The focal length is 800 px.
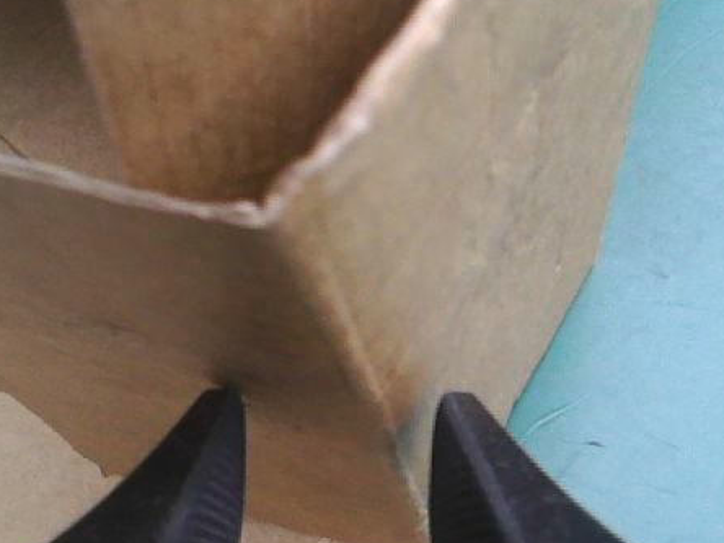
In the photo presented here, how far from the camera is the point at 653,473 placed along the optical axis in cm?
22.3

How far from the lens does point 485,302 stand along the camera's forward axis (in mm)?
139

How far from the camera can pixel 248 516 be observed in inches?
9.30

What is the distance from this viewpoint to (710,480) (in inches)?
8.67

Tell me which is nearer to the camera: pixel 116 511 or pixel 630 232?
pixel 116 511

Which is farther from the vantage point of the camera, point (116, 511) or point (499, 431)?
point (499, 431)

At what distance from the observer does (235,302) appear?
86 millimetres

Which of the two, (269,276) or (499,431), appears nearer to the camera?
(269,276)

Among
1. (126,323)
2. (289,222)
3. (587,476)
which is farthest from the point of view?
(587,476)

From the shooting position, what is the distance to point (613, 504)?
221mm

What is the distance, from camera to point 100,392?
5.78 inches

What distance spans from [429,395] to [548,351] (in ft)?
0.390

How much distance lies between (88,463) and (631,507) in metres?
0.159

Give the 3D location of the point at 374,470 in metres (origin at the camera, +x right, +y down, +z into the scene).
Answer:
(0.002, 0.034, 0.139)

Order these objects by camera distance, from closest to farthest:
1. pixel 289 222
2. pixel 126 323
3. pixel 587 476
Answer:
pixel 289 222
pixel 126 323
pixel 587 476

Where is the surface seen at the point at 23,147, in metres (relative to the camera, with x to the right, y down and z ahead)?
(-0.126, -0.046, 0.296)

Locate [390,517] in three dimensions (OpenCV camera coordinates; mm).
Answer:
(6, 53, 177)

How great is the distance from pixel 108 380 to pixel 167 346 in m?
0.035

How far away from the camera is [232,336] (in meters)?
0.097

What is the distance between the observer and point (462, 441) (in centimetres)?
10.3

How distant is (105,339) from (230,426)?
0.024 m
